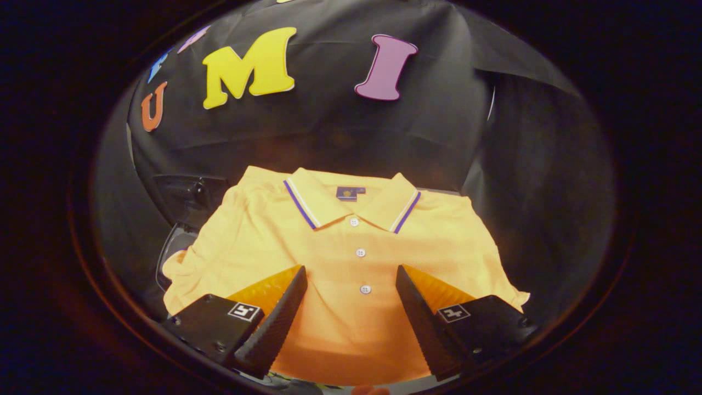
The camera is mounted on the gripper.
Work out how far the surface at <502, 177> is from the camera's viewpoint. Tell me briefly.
Approximately 38.4 cm.
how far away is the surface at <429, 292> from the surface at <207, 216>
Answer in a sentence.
They're about 49.7 cm apart.
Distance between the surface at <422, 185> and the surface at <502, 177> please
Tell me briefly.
Best guess: 31.9 cm.
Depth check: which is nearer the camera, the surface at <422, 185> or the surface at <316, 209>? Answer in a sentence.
That would be the surface at <316, 209>.
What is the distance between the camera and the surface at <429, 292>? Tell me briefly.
Estimated at 9.6 cm.
